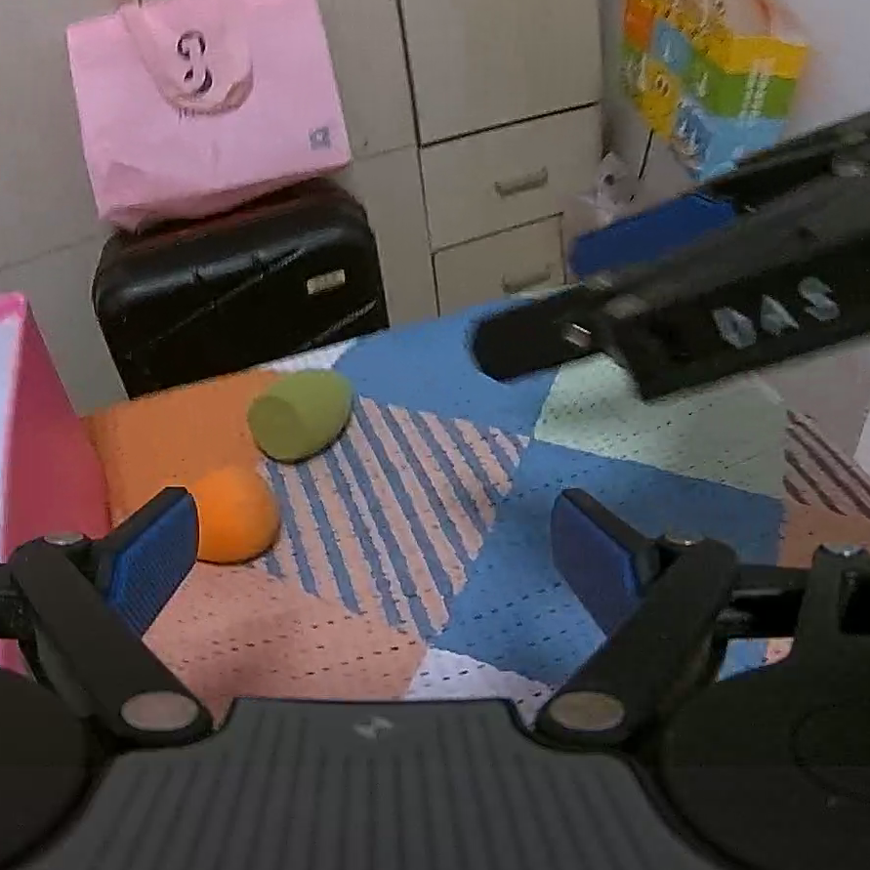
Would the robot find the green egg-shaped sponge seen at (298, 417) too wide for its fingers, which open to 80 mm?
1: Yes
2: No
2
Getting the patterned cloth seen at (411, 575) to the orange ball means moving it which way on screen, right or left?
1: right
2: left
2
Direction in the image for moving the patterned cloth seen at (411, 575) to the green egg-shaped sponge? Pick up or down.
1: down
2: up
2
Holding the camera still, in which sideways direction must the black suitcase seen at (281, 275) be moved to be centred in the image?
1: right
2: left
1
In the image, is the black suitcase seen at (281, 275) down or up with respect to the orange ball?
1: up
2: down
1
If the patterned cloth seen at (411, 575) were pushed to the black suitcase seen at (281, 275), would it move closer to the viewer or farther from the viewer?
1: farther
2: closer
1
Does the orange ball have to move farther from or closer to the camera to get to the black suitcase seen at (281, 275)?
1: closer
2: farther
2
